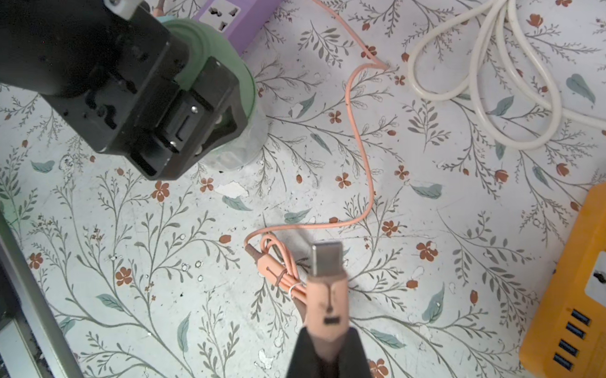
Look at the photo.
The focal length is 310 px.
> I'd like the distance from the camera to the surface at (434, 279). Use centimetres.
approx. 25.5 cm
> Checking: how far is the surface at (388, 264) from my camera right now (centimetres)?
approx. 26.4 cm
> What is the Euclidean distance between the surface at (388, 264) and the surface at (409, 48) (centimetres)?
approx. 20.9 cm
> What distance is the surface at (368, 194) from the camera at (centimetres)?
approx. 28.2 cm
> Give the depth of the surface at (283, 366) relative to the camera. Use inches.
approx. 10.3 in
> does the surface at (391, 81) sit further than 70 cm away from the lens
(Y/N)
N
